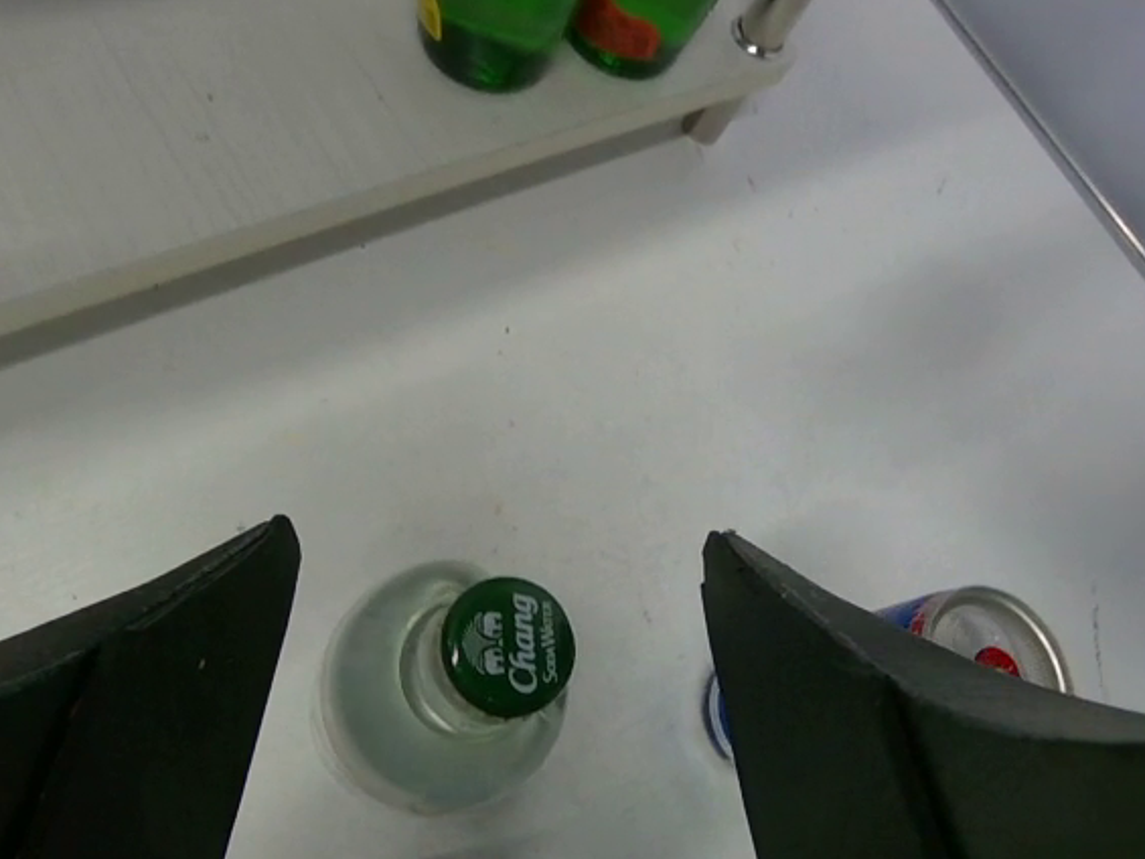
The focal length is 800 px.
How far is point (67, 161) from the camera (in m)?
0.275
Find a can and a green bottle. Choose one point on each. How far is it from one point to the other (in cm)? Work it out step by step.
Can: pixel (987, 627), depth ≈ 22.8 cm
Green bottle: pixel (493, 15), depth ≈ 30.5 cm
Gap across the image ≈ 26.4 cm
Depth gap = 30.5 − 22.8 = 7.7 cm
Straight-line distance = √(gap across the image² + depth gap²) = √(26.4² + 7.7²) = 27.5 cm
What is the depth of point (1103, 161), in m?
0.611
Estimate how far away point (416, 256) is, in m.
0.378
